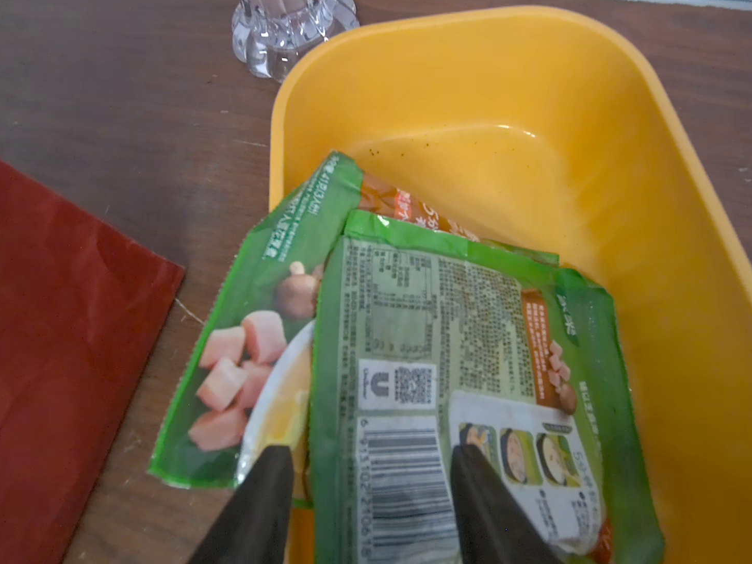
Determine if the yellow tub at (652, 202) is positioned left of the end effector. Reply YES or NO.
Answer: NO.
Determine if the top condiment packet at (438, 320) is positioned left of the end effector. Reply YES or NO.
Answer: NO.
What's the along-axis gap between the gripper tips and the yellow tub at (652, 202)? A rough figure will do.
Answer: About 8 cm.
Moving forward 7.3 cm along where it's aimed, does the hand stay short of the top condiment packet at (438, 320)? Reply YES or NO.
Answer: NO.
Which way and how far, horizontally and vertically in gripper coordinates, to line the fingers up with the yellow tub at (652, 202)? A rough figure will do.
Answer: 13 cm to the right and 4 cm up.
